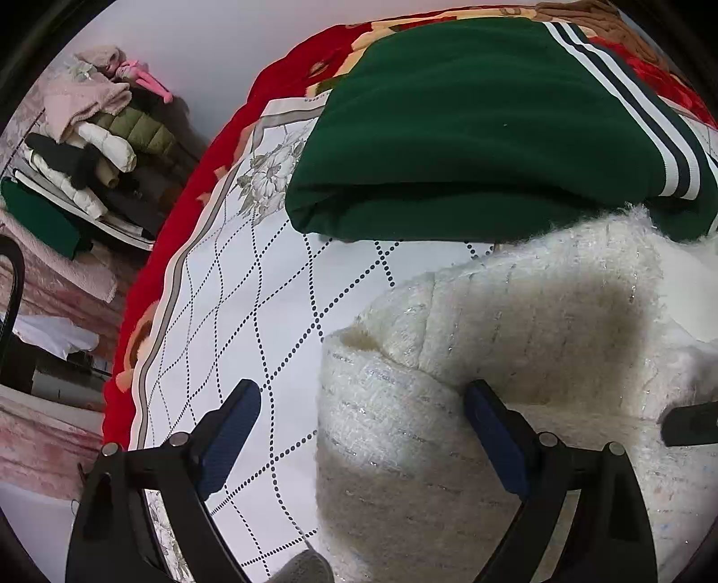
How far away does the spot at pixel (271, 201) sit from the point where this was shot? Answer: 269 mm
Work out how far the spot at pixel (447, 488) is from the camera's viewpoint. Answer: 97 mm
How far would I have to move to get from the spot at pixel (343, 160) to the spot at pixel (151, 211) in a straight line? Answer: 1208 mm
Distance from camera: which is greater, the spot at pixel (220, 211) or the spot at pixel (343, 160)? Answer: The spot at pixel (220, 211)
